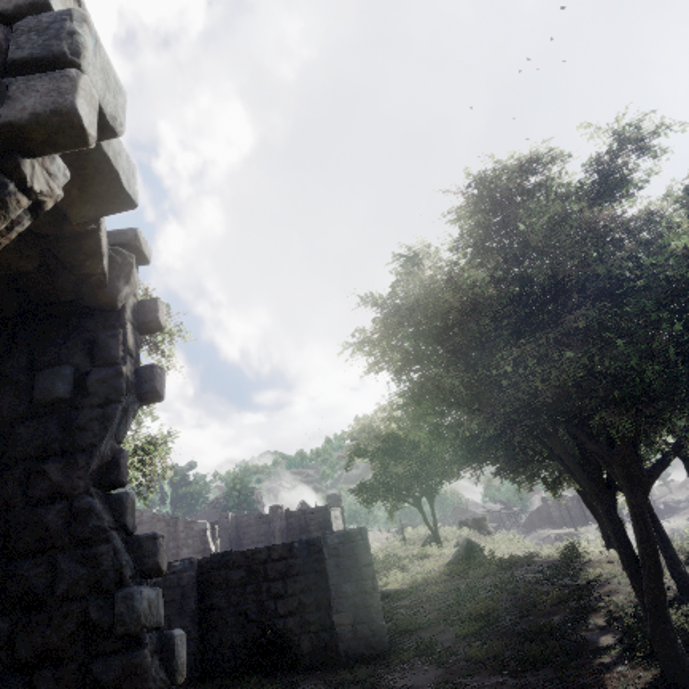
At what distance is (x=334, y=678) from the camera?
41.0ft

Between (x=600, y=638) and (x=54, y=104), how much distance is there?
13.6 m

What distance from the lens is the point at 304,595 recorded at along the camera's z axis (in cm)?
1451

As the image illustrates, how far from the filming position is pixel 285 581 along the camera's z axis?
1466 cm

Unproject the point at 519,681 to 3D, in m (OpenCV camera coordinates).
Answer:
(3.34, 6.47, 10.36)

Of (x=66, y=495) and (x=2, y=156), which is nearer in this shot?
(x=2, y=156)

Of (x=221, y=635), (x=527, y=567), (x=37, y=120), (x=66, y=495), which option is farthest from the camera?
(x=527, y=567)

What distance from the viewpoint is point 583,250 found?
8.35 meters

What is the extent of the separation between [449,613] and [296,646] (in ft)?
15.1

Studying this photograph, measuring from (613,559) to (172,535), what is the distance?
1035 inches

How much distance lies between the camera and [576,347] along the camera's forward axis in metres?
8.22

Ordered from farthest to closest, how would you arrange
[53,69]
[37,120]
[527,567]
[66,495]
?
[527,567] > [66,495] > [53,69] > [37,120]

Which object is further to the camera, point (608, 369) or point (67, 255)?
point (608, 369)

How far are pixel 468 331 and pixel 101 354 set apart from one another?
6.63 meters

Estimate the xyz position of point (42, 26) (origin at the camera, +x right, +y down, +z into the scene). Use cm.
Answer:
(-138, -145, 218)

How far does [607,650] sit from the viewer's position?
10.9 meters

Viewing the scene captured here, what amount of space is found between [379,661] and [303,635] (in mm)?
2332

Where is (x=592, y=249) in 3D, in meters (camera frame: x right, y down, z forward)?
(3.93, -1.54, 8.27)

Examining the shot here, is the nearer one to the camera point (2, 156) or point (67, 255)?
point (2, 156)

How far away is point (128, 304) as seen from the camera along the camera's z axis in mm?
5406

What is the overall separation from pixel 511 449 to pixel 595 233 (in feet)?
17.2

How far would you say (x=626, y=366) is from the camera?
833 cm

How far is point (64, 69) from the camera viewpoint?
2.14m
